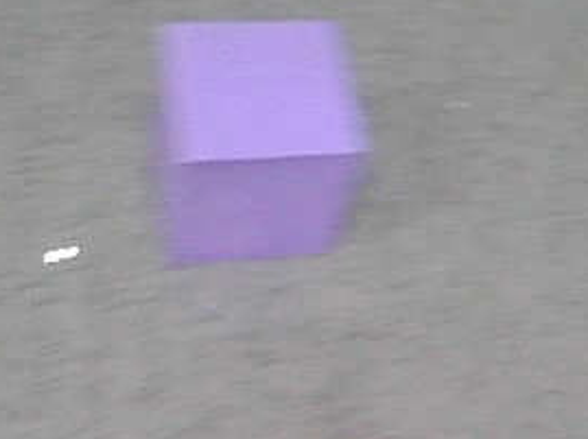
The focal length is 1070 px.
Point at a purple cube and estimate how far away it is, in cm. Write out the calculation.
Pixel: (265, 143)
Edges: (260, 22), (268, 256)
Size in the image = √((268 - 260)² + (256 - 22)²) = 234 px
Physical size ≈ 8.2 cm
Depth = focal length × physical size / size in the image = 1070 × 8.2 / 234 = 37.5 cm
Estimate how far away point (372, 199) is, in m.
0.419
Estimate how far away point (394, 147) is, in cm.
43.5
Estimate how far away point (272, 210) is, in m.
0.371
